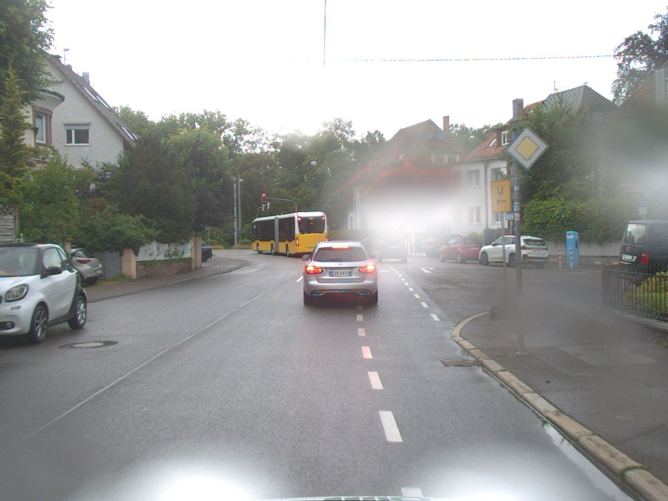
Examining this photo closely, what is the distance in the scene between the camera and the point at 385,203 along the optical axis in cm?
6143

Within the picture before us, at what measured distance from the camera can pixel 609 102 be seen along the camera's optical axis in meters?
54.0

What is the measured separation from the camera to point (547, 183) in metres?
41.7

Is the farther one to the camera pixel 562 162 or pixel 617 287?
pixel 562 162

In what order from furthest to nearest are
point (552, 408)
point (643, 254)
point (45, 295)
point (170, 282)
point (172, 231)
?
point (172, 231)
point (170, 282)
point (643, 254)
point (45, 295)
point (552, 408)

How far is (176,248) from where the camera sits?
33648mm

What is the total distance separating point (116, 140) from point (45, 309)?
32312mm

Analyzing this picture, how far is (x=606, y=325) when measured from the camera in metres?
11.4

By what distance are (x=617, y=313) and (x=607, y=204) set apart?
981 inches

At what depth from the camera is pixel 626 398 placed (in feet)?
21.5

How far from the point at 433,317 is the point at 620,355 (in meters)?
5.42

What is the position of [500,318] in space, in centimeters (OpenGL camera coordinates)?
(332, -129, -1343)

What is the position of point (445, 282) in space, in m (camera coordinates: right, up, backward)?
(3.83, -1.03, -23.07)

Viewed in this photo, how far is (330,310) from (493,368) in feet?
23.1

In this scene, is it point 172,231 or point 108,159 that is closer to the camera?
point 172,231

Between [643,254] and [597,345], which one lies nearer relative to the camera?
[597,345]

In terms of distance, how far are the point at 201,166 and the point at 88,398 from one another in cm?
2996

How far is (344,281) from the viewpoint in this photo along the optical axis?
1488cm

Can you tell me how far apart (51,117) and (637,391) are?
33785 mm

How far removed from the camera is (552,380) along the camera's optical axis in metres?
7.60

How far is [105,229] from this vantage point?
29046 millimetres

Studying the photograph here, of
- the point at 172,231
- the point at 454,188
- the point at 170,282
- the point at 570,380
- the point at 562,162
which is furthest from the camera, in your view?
the point at 454,188

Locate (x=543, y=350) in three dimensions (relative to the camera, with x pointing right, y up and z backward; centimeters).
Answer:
(297, -135, -955)
